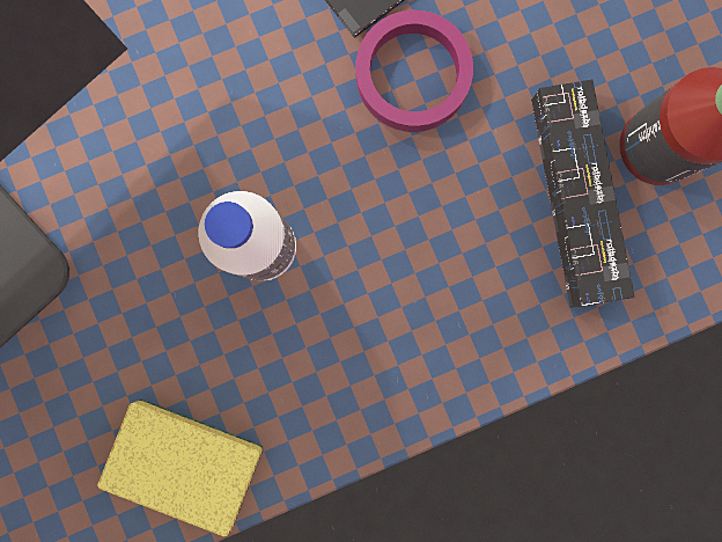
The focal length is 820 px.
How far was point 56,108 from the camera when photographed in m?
0.624

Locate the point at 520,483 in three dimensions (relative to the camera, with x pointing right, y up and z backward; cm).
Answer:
(27.3, -36.4, -141.3)

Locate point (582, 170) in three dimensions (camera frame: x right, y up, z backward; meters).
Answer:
(0.183, 0.082, -0.673)

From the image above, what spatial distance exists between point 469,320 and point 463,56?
8.86 inches

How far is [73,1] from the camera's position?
527 mm

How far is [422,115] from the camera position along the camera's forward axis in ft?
2.274

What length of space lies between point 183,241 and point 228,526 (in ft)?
0.786

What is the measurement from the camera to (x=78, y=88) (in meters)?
0.624

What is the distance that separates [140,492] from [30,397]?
0.129 m

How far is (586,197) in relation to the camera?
26.46 inches

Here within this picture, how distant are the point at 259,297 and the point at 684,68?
1.387 feet

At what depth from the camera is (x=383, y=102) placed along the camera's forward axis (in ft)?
2.277

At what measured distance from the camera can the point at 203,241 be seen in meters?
0.585

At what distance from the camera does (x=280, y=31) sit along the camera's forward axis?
0.723 meters

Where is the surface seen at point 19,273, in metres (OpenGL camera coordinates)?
(-0.288, -0.002, -0.704)

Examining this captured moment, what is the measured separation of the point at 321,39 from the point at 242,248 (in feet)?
0.821

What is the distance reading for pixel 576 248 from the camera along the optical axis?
0.670 metres

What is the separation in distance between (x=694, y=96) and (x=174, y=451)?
48.4cm
